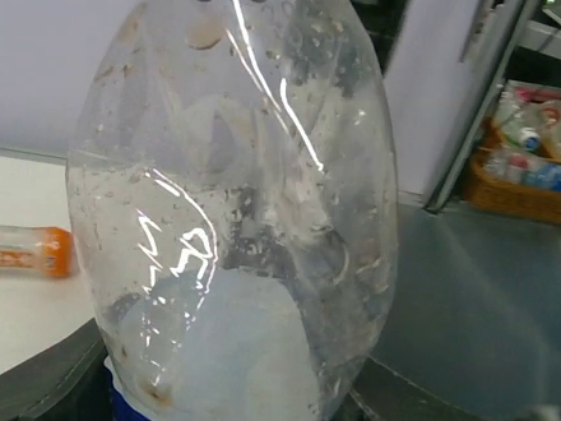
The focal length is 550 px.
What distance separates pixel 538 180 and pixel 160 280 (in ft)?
3.213

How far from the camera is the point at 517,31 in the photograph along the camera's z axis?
0.775 m

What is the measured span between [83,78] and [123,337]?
2.852 ft

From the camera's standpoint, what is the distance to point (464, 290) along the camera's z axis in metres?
0.822

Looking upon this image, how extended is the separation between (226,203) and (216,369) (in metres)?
0.025

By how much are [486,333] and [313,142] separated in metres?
0.755

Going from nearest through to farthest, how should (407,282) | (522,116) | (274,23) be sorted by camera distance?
(274,23) < (407,282) < (522,116)

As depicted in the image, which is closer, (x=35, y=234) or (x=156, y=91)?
(x=156, y=91)

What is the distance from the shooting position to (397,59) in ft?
2.853

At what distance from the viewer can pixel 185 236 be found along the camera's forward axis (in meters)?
0.083

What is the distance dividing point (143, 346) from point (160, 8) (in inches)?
2.03

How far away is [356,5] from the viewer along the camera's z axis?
48.2cm

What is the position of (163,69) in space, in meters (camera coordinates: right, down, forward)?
(-0.018, -0.021, 0.083)

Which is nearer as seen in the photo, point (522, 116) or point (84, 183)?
point (84, 183)

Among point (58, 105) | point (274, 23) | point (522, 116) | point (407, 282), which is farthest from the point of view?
point (522, 116)

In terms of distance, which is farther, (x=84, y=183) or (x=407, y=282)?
(x=407, y=282)

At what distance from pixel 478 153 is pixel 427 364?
16.61 inches

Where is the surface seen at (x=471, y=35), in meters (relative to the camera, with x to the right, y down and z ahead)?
(0.276, -0.254, 0.842)

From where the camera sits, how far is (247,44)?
81 millimetres

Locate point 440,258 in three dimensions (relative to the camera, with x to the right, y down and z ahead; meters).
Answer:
(0.245, 0.075, 0.870)

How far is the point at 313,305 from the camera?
8.4 centimetres

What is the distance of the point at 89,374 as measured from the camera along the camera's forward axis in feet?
0.301

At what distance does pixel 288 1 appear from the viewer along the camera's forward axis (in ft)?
0.269
